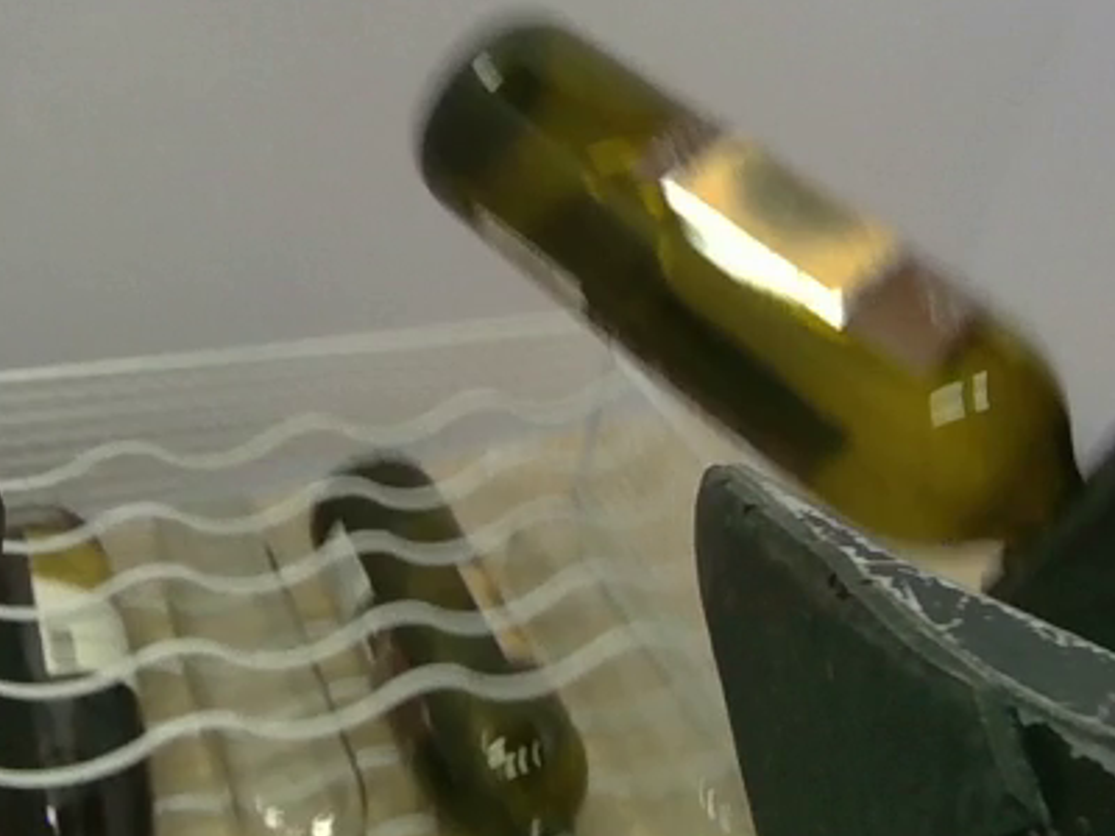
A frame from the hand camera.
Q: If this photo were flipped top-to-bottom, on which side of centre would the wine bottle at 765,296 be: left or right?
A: right
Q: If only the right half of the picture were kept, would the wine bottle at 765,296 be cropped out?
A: no
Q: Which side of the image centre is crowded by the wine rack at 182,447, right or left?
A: left
